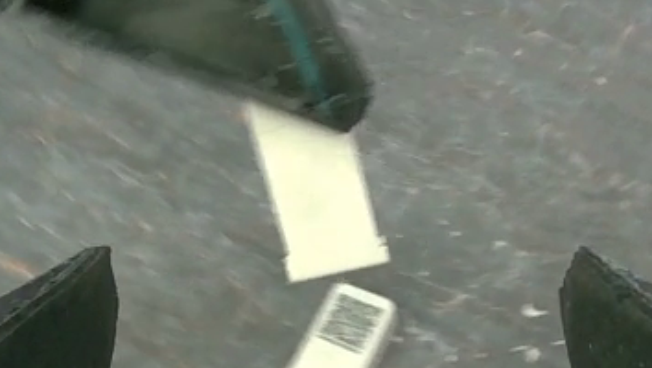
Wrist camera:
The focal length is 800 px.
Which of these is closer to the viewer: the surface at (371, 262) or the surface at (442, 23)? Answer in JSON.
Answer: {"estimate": "surface at (371, 262)"}
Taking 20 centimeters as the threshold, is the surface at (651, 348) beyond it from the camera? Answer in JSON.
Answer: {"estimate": false}
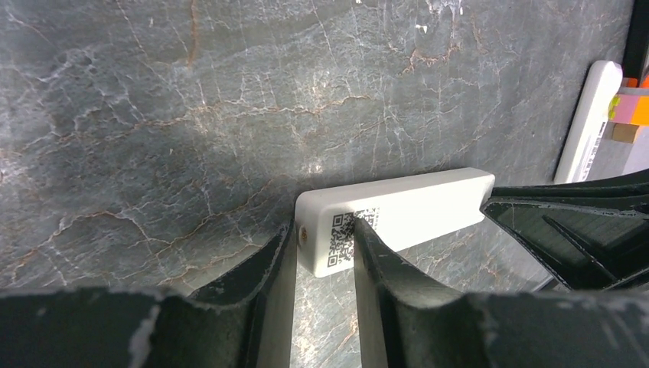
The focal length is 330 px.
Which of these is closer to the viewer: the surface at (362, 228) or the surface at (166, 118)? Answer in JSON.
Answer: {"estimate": "surface at (166, 118)"}
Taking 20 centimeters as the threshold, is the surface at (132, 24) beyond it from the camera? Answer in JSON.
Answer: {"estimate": false}
